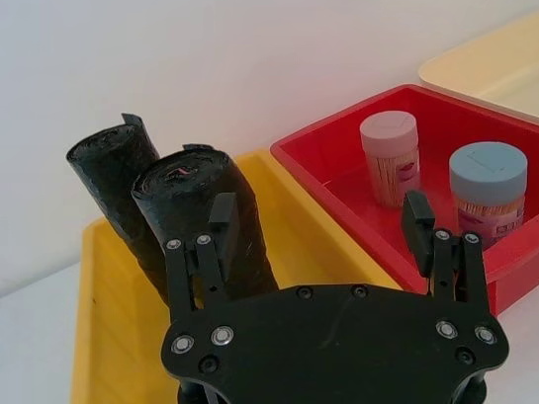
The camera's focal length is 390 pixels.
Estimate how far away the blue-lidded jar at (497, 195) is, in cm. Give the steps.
Physical size ≈ 4.8 cm
Edges: (452, 195), (524, 195)
Size in the image = 524 - 452 = 72 px
Distance = focal length · physical size / size in the image = 390 · 4.8 / 72 = 26.0 cm
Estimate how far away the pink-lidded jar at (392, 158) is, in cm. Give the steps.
Physical size ≈ 4.7 cm
Edges: (367, 163), (418, 155)
Size in the image = √((418 - 367)² + (163 - 155)²) = 52 px
Distance = focal length · physical size / size in the image = 390 · 4.7 / 52 = 35.2 cm
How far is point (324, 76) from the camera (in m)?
0.48
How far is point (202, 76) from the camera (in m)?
0.40
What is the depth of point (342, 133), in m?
0.44
